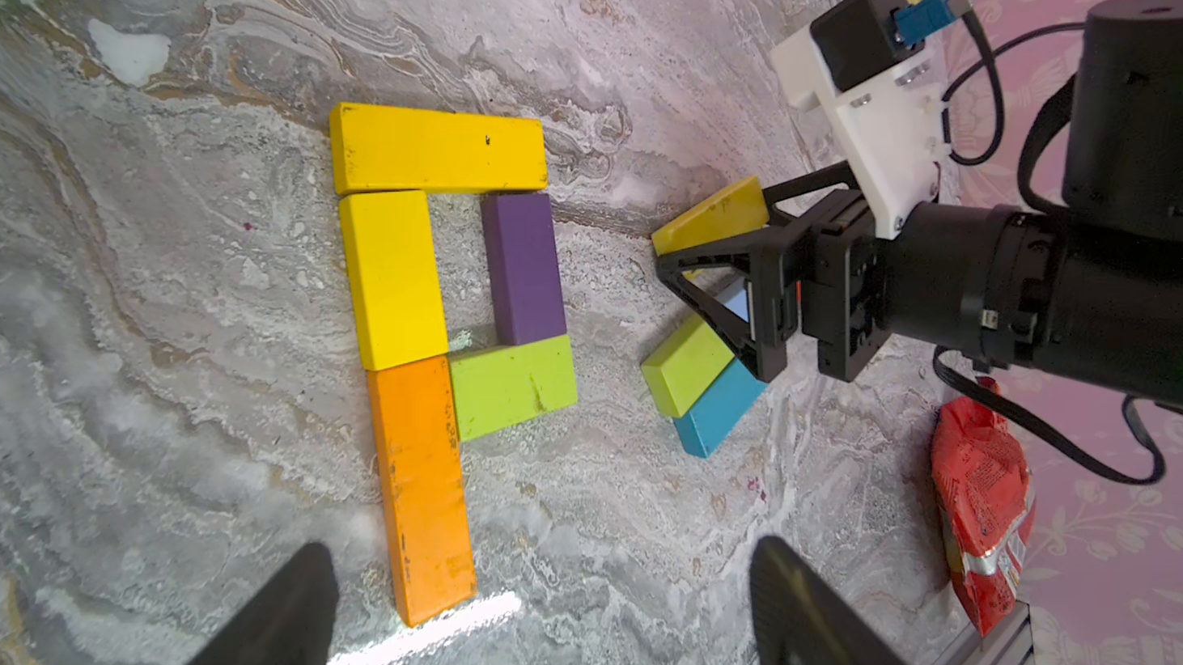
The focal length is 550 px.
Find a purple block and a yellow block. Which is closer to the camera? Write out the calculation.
Purple block: pixel (520, 268), depth ≈ 23.6 cm
Yellow block: pixel (711, 217), depth ≈ 31.3 cm
Depths: 23.6 < 31.3
Answer: purple block
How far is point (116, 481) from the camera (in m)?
0.16
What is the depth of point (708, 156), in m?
0.34
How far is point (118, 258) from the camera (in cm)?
16.7
